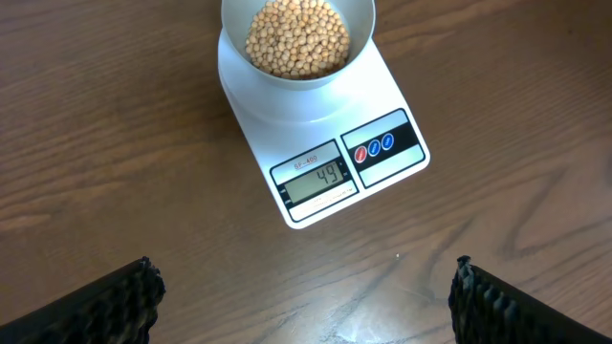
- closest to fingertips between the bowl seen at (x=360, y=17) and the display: the display
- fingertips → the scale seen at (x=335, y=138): 20.6 centimeters
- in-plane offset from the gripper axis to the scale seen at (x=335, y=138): right by 2.5 centimeters, then down by 2.6 centimeters
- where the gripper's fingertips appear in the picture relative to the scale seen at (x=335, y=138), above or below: below
